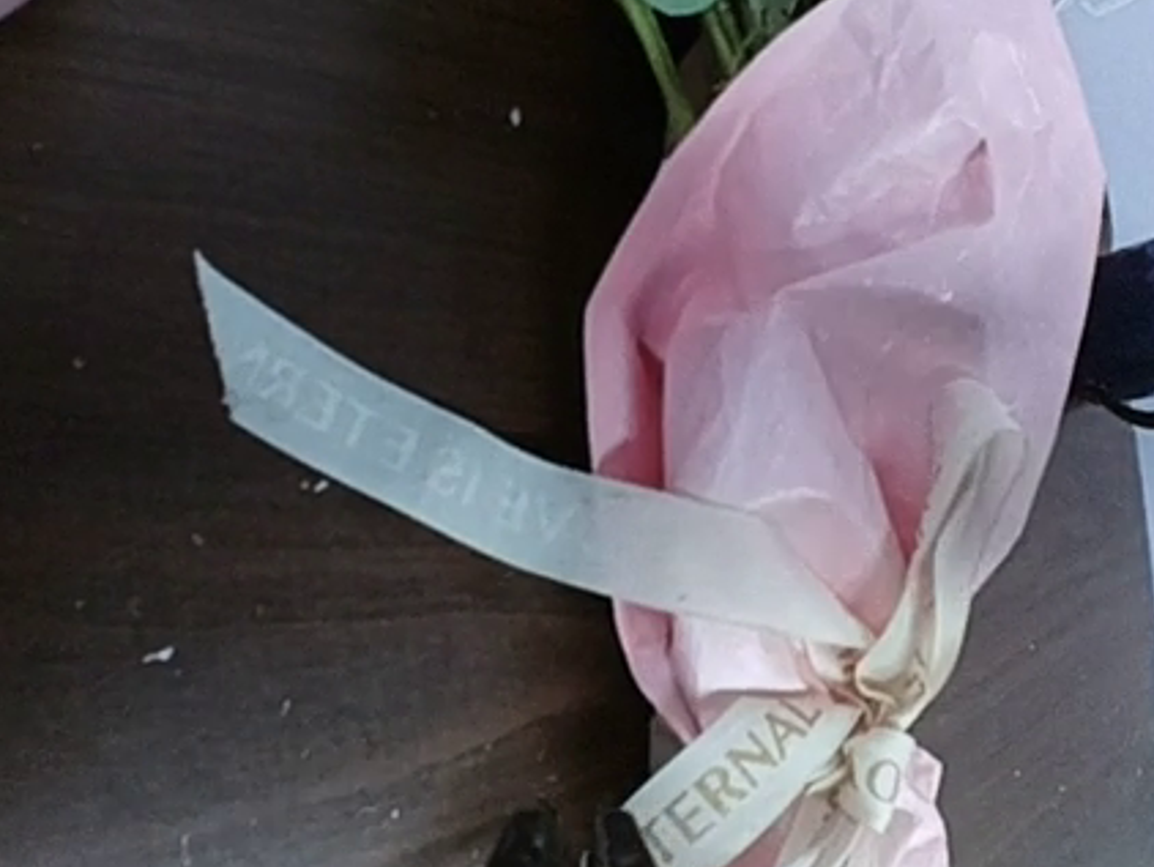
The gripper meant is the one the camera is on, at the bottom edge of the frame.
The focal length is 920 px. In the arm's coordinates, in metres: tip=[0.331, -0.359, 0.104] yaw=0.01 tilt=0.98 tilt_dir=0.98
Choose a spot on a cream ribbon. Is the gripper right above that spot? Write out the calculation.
Cream ribbon: at (805, 769)
Where the gripper would land: (264, 767)
Offset right in the image ~ 0.103 m
Offset up in the image ~ -0.002 m
Image right, in the arm's axes = (cos(yaw), sin(yaw)) = (cos(0.01), sin(0.01)) = (1.000, 0.010)
Image up, in the arm's axes = (-sin(yaw), cos(yaw)) = (-0.010, 1.000)
Move = offset right * image right + offset up * image up = 0.103 * (1.000, 0.010) + (-0.002) * (-0.010, 1.000) = (0.103, -0.001) m
New position = tip + move = (0.331, -0.359) + (0.103, -0.001) = (0.434, -0.360) m
Distance to move = sqrt(0.103**2 + (-0.001)**2) = 0.103 m
Lined up (within 0.02 m)? 0.103 >= 0.02, so no
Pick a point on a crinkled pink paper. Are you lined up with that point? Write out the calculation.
Crinkled pink paper: at (873, 228)
Where the gripper would land: (264, 767)
Offset right in the image ~ 0.086 m
Offset up in the image ~ 0.108 m
Image right, in the arm's axes = (cos(yaw), sin(yaw)) = (cos(0.01), sin(0.01)) = (1.000, 0.010)
Image up, in the arm's axes = (-sin(yaw), cos(yaw)) = (-0.010, 1.000)
Move = offset right * image right + offset up * image up = 0.086 * (1.000, 0.010) + 0.108 * (-0.010, 1.000) = (0.085, 0.109) m
New position = tip + move = (0.331, -0.359) + (0.085, 0.109) = (0.416, -0.250) m
Distance to move = sqrt(0.085**2 + 0.109**2) = 0.138 m
Lined up (within 0.02 m)? 0.138 >= 0.02, so no
